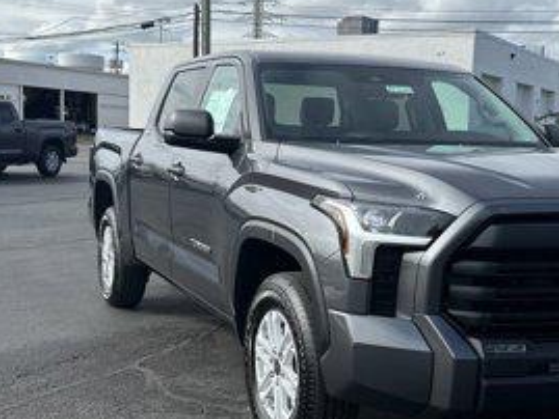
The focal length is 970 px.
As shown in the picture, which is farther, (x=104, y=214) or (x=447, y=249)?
(x=104, y=214)

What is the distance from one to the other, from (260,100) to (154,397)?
1.74m

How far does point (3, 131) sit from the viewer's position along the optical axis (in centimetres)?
2184

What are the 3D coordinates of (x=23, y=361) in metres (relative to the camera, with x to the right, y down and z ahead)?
(-1.60, 0.96, 6.06)

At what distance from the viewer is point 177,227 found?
601 cm

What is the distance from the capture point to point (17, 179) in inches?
878

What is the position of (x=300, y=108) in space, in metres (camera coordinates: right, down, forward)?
(0.11, -0.54, 5.27)

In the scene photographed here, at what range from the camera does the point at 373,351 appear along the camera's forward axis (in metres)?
3.73

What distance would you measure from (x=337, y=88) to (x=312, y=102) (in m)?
0.22

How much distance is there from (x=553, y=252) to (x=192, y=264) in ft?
8.32

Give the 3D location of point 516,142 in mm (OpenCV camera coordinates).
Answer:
(1300, -369, 5365)

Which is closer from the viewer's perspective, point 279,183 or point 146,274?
point 279,183

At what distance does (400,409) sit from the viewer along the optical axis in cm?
378

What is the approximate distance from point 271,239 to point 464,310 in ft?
3.48

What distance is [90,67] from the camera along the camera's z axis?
71.2 m

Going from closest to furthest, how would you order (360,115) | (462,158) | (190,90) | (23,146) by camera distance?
1. (462,158)
2. (360,115)
3. (190,90)
4. (23,146)

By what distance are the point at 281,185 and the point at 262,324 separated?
66 centimetres

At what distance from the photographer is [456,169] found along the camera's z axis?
412cm

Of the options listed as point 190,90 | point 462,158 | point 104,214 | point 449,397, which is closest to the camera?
point 449,397

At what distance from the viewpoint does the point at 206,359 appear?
6166 mm

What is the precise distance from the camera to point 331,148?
4768mm

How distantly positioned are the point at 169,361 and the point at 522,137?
255 cm

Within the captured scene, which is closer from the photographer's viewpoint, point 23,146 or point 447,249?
point 447,249
